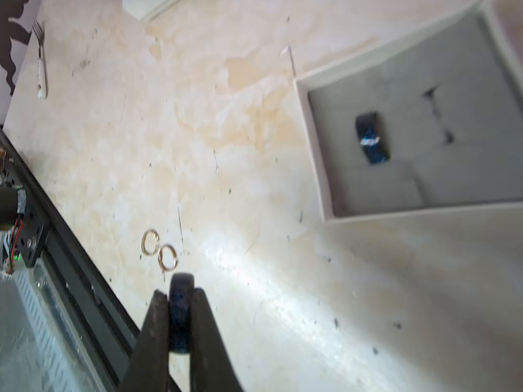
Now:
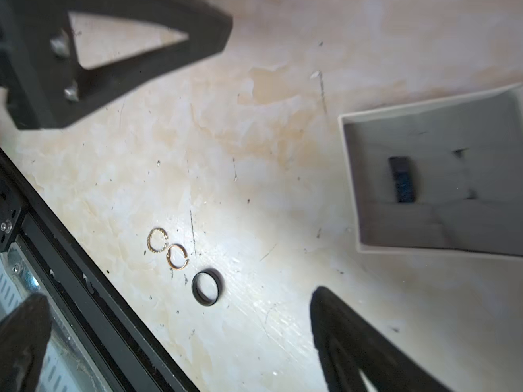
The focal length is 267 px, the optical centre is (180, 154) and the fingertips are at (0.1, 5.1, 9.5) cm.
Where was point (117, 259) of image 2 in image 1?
[118, 267]
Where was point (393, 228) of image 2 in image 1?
[366, 195]
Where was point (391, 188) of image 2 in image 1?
[360, 150]
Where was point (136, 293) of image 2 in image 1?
[133, 300]
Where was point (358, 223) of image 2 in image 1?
[323, 194]
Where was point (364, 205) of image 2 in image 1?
[332, 173]
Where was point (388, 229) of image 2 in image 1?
[361, 197]
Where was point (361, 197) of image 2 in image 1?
[328, 165]
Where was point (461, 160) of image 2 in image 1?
[432, 102]
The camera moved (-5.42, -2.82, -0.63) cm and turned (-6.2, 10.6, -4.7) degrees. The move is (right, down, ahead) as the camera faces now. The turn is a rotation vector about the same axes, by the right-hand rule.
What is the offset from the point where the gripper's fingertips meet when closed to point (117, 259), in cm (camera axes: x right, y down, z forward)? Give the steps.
In image 1: (118, 267)
Lens distortion: small
With the camera's turn undone = (118, 267) rotated by (6.2, -10.6, 4.7) degrees = (58, 233)
Parallax in x = 58 - 117 = -59 px
Pixels from centre = 58 - 180 = -122 px
Depth = (focal length * move right - pixels from centre * move ahead) / parallax = (267 * (-5.42) - (-122) * (-0.63)) / (-59) = (-1447.14 - 76.86) / (-59) = -1524 / (-59) = 25.8 cm
Right of the camera ≈ -6.1 cm
Down from the camera ≈ 9.6 cm
From the fingertips = (right, down, depth) - fingertips = (-6.1, 9.6, 25.8) - (0.1, 5.1, 9.5) = (-6.2, 4.5, 16.3) cm
Between the fingers? no
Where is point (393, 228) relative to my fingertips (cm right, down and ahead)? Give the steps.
In image 1: (366, 195)
Lens distortion: small
With the camera's turn undone = (366, 195) rotated by (6.2, -10.6, 4.7) degrees = (296, 175)
Parallax in x = 296 - 393 = -97 px
Pixels from centre = 296 - 180 = 116 px
Depth = (focal length * move right - pixels from centre * move ahead) / parallax = (267 * (-5.42) - 116 * (-0.63)) / (-97) = (-1447.14 - (-73.08)) / (-97) = -1374.06 / (-97) = 14.2 cm
Right of the camera ≈ 11.4 cm
Down from the camera ≈ 3.7 cm
From the fingertips = (right, down, depth) - fingertips = (11.4, 3.7, 14.2) - (0.1, 5.1, 9.5) = (11.3, -1.4, 4.7) cm
Between the fingers? no
